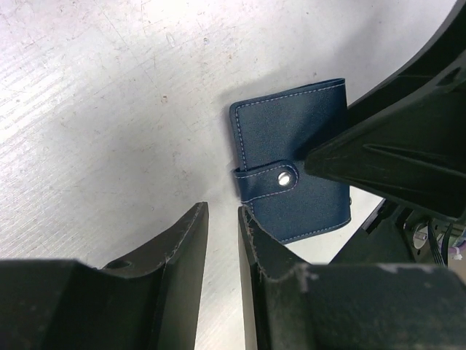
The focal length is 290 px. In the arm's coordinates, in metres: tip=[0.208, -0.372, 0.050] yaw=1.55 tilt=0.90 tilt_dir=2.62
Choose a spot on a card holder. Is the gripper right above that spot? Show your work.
Card holder: pixel (296, 205)
Spot straight below the gripper: (195, 199)
Offset right in the picture ≈ 0.063 m
Offset up in the picture ≈ -0.007 m
Picture right, in the arm's axes = (cos(yaw), sin(yaw)) = (cos(1.55), sin(1.55)) = (0.021, 1.000)
Picture up, in the arm's axes = (-sin(yaw), cos(yaw)) = (-1.000, 0.021)
Move = offset right × picture right + offset up × picture up = 0.063 × (0.021, 1.000) + (-0.007) × (-1.000, 0.021) = (0.008, 0.063) m
Goal = tip + move = (0.208, -0.372) + (0.008, 0.063) = (0.216, -0.309) m
Length of the move = √(0.008² + 0.063²) = 0.064 m
Lined up (within 0.02 m)? 0.064 ≥ 0.02, so no
